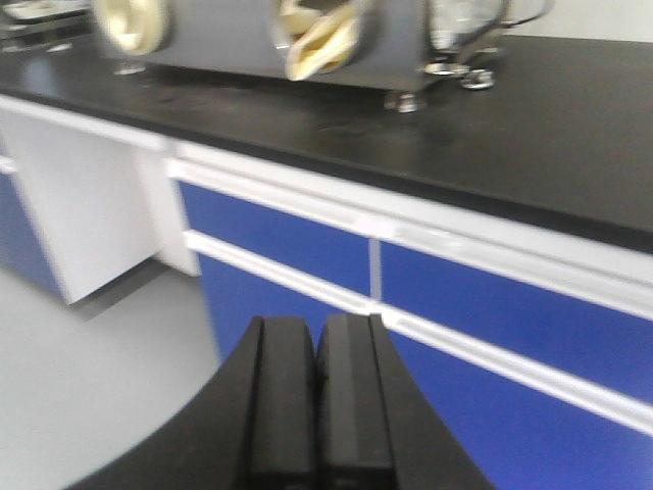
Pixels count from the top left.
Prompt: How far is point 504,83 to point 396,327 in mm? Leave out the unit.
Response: 420

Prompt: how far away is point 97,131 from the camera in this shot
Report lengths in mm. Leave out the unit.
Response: 912

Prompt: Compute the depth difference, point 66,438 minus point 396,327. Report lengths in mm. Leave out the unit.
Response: 499

